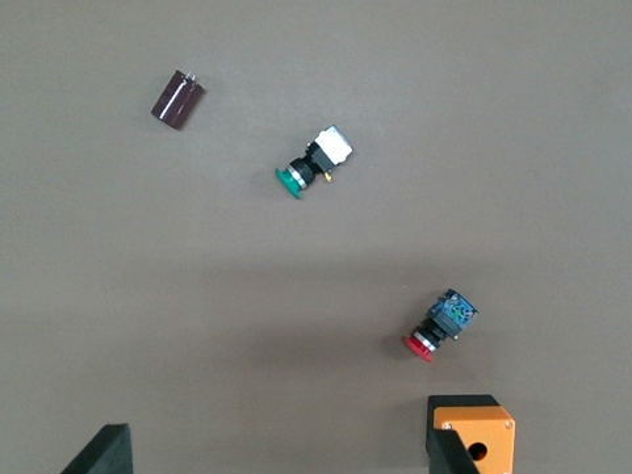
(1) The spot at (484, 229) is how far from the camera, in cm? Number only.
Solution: 55.5
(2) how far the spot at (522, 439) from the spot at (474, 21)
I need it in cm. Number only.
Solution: 47.0
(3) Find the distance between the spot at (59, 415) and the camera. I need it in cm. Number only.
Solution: 57.2
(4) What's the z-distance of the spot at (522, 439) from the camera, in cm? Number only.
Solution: 58.5
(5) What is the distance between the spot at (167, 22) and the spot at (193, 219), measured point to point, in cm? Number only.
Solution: 20.3
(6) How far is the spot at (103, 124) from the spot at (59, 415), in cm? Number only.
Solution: 33.2
